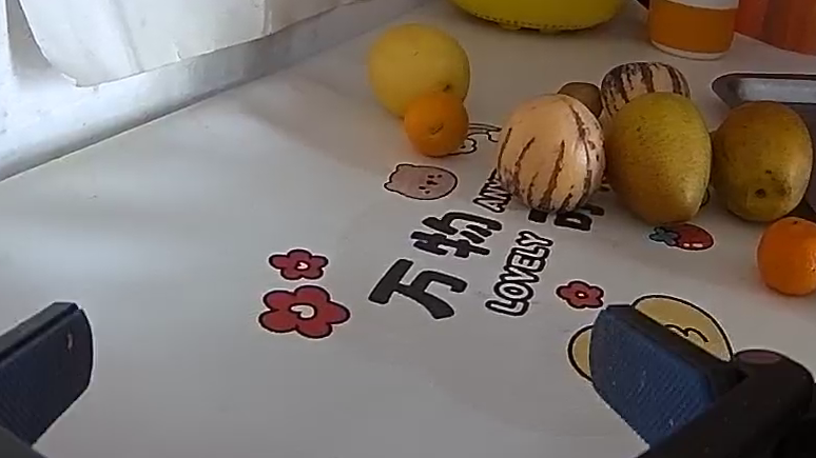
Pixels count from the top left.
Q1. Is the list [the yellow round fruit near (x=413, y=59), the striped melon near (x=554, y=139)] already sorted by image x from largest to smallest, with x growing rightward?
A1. No.

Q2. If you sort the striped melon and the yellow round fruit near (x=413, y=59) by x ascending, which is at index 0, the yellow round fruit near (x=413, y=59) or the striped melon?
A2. The yellow round fruit.

